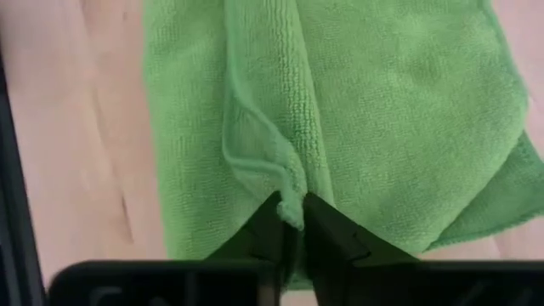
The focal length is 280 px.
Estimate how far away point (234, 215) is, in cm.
13.5
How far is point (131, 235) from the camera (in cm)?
15.5
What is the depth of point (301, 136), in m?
0.114
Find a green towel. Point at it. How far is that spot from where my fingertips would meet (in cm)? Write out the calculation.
Where the fingertips would meet: at (298, 201), depth ≈ 10.9 cm
Green towel: at (348, 100), depth ≈ 14.2 cm
Ahead = object depth - fingertip depth = 14.2 - 10.9 = 3.3 cm
Right of the fingertips ≈ 2.9 cm
Down from the fingertips ≈ -4.6 cm
Distance = √(ahead² + right² + down²) = √(3.3² + 2.9² + (-4.6)²) = 6.4 cm
